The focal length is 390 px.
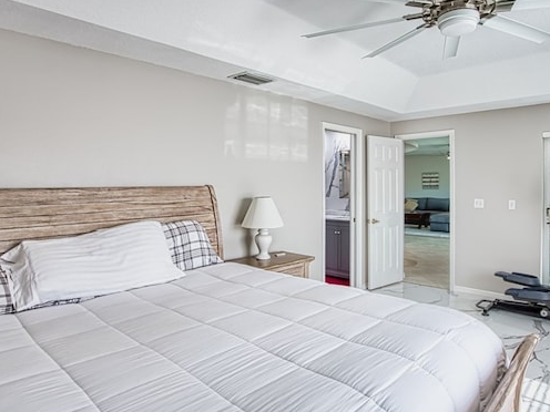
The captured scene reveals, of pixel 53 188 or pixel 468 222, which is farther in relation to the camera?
pixel 468 222

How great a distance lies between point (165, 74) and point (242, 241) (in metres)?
1.62

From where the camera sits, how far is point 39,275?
2.05 m

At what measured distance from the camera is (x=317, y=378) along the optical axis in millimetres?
1185

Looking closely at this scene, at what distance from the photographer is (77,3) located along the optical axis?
2.20 metres

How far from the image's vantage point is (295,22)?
3050 mm

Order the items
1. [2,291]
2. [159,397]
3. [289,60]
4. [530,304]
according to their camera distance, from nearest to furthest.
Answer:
[159,397] < [2,291] < [289,60] < [530,304]

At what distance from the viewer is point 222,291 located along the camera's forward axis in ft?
7.21

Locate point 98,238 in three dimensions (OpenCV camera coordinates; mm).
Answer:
(-1071, 199, 2415)

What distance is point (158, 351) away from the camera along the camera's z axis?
56.1 inches

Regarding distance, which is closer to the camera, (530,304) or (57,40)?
(57,40)

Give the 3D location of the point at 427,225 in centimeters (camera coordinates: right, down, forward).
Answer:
(481, 61, 1189)

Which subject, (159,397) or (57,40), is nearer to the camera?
(159,397)

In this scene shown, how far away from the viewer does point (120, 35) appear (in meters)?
2.47

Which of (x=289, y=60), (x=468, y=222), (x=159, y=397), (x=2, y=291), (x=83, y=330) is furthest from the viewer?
(x=468, y=222)

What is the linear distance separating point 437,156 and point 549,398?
1086 cm

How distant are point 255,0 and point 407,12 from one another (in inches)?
45.6

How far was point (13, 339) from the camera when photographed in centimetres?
160

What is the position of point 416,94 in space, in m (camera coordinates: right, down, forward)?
(1.76, -1.38, 4.69)

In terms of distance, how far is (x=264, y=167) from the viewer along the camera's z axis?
12.8 feet

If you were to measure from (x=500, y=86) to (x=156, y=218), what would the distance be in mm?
3723

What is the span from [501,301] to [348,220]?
2.04m

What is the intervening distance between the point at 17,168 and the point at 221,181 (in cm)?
154
